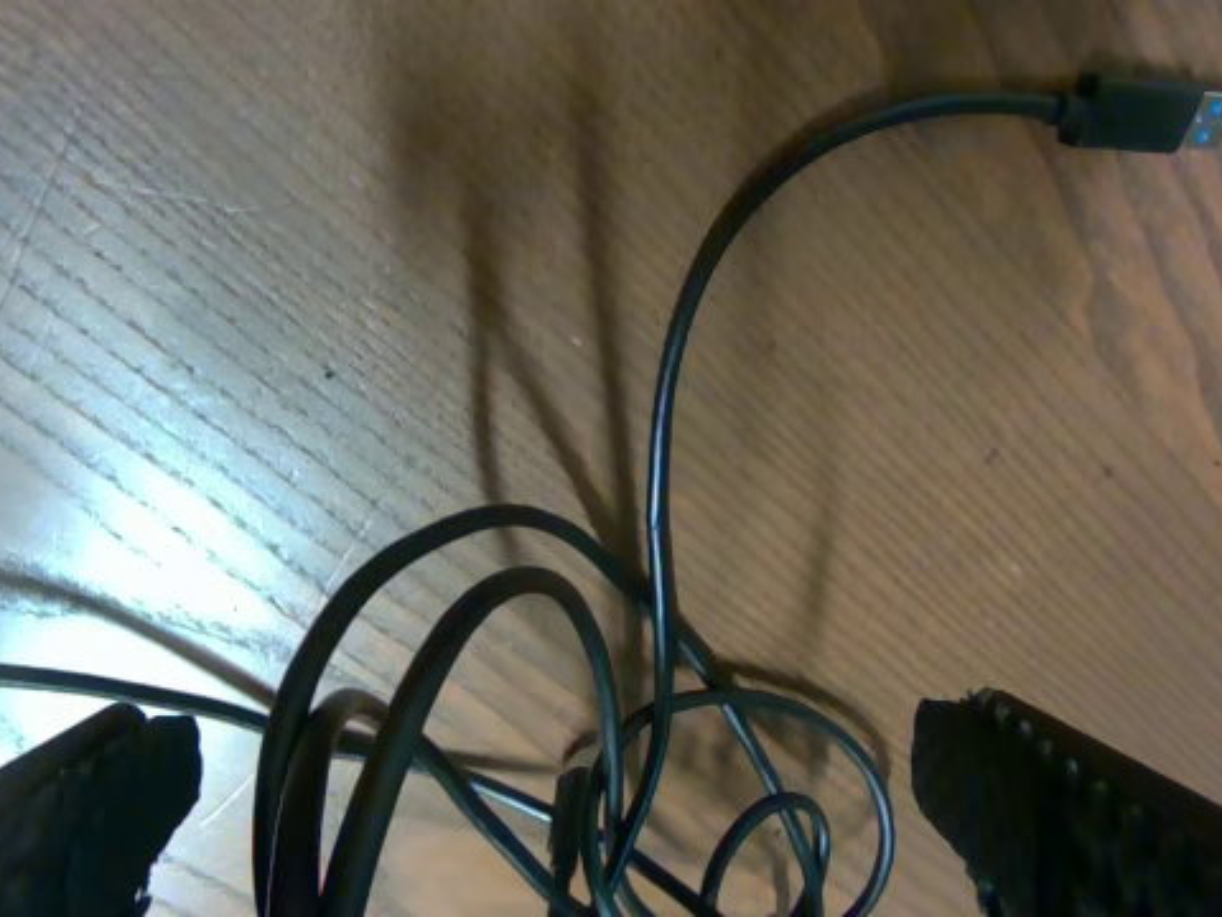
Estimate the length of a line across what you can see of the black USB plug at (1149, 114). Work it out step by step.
True span ≈ 1.5 cm
Opposite edges: (1146, 152), (1152, 81)
Span in pixels = √((1152 - 1146)² + (152 - 81)²) = 71 px
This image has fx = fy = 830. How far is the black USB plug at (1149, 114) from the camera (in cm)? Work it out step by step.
Distance from the camera = focal length × true span / span in pixels = 830 × 1.5 / 71 = 17.5 cm
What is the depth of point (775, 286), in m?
0.19
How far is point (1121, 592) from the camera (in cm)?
24.3
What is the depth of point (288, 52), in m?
0.15
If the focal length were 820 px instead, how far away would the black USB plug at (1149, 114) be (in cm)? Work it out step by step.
Distance from the camera = focal length × true span / span in pixels = 820 × 1.5 / 71 = 17.3 cm
